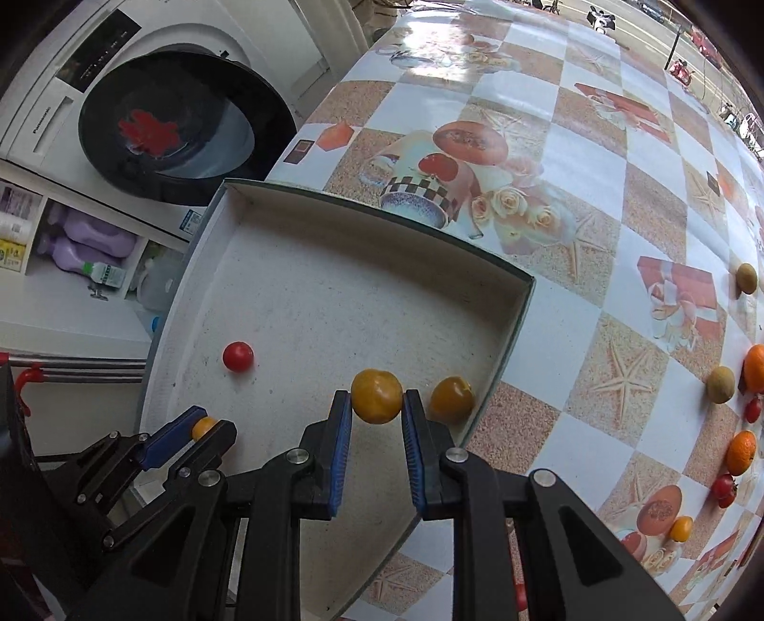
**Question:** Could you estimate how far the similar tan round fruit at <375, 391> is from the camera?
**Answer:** about 10.9 cm

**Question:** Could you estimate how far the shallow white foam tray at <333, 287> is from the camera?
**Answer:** about 17.3 cm

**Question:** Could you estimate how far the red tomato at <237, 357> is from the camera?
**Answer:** about 16.6 cm

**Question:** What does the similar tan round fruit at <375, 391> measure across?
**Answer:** about 2.0 cm

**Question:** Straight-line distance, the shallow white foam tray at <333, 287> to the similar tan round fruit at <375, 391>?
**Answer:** about 8.3 cm

